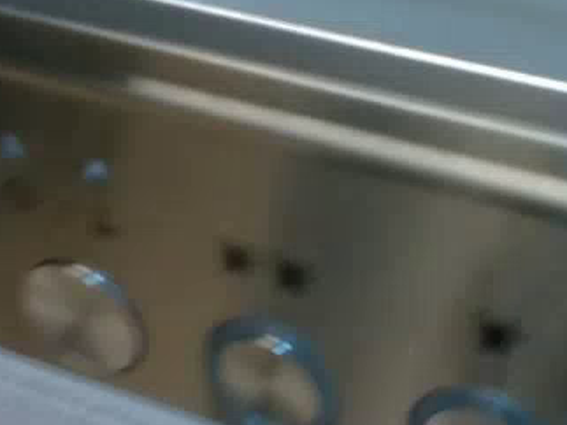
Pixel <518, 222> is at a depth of 0.11 metres.
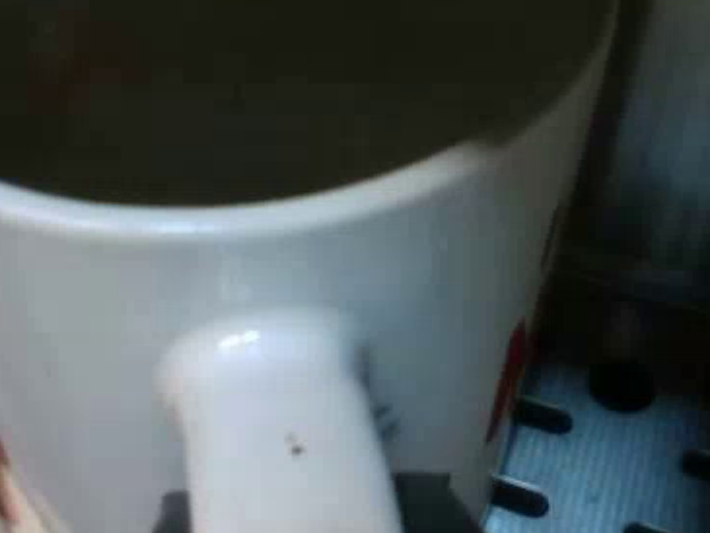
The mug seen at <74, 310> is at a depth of 0.10 metres.
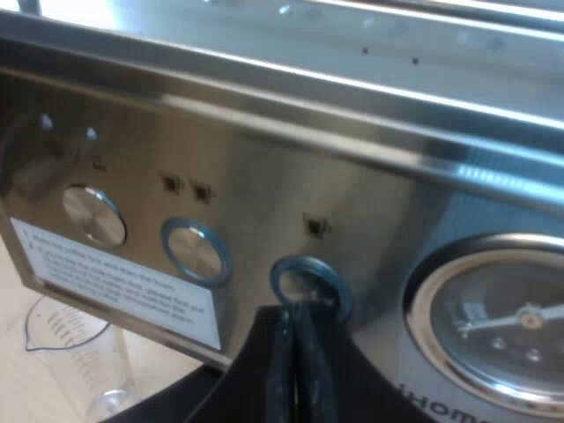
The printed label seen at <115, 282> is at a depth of 0.16 metres.
